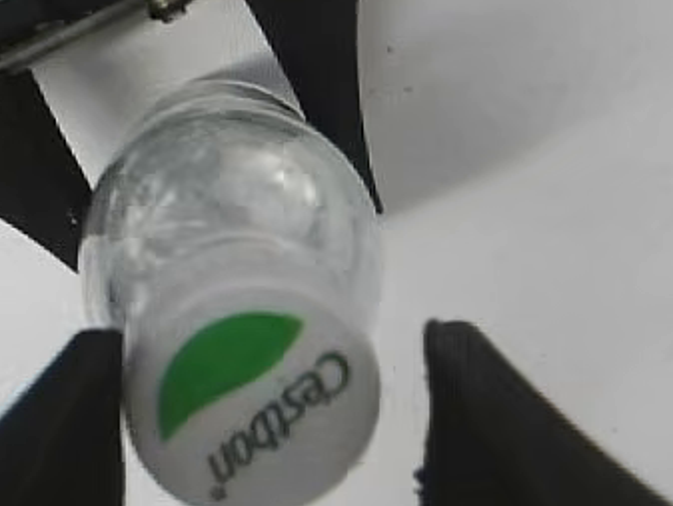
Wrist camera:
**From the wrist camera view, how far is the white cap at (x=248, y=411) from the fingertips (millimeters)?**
The gap between the jaw tips and the white cap at (x=248, y=411) is about 7 millimeters.

